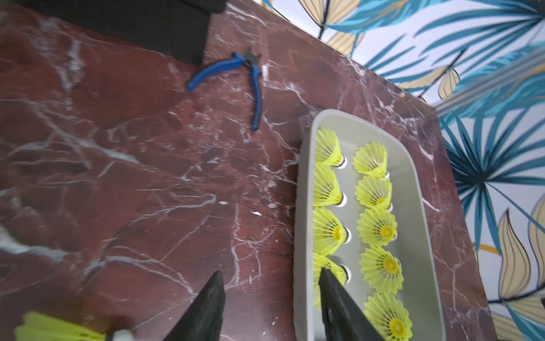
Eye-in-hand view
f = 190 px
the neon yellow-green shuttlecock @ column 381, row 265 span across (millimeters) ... 59
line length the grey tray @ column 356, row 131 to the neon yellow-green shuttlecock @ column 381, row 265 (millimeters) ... 224
